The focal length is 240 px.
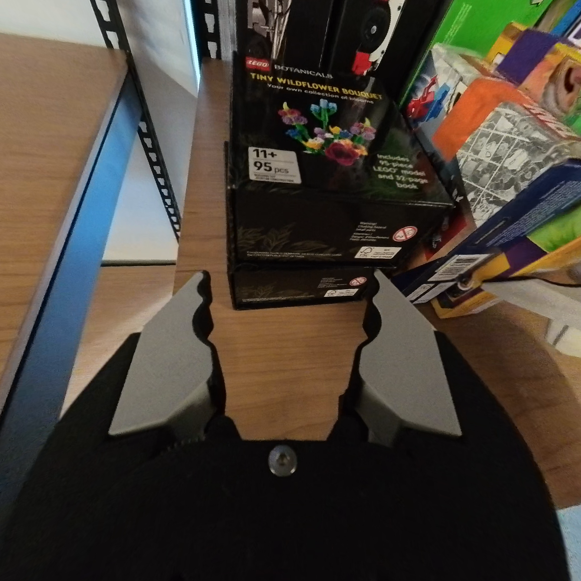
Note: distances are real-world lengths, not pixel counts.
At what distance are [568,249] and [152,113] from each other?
59.8cm

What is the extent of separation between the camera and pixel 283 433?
6.38 inches

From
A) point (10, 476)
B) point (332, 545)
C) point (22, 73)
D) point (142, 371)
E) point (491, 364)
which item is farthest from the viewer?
point (22, 73)

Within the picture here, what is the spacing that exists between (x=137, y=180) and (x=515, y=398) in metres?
0.730

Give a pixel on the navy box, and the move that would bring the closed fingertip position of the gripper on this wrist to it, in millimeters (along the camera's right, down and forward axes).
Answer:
[518, 214], offset (120, -26, -25)

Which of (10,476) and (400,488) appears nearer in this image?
(400,488)

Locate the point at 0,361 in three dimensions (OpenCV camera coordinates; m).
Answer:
(-0.186, 0.046, 0.156)

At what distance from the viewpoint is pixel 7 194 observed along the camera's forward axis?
0.710 feet

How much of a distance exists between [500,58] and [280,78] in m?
0.149

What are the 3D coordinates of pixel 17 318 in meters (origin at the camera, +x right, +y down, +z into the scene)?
(-0.190, 0.020, 0.170)

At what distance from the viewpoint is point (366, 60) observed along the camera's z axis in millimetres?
202

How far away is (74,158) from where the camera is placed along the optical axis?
0.819 feet

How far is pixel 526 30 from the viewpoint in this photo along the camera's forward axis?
0.503 ft

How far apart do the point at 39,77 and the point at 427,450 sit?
0.524 metres

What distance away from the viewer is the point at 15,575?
4.0 centimetres

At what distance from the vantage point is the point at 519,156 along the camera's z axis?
0.116m

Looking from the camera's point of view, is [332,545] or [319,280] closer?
[332,545]

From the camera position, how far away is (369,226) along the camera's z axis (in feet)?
0.420
